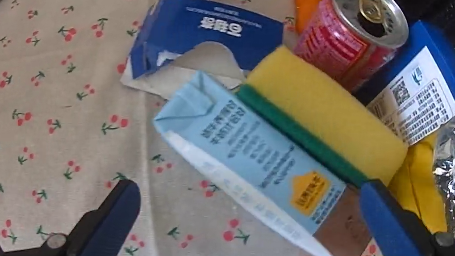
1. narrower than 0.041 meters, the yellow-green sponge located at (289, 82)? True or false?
True.
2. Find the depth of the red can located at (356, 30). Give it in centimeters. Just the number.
12
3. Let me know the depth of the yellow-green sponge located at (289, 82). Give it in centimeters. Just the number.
12
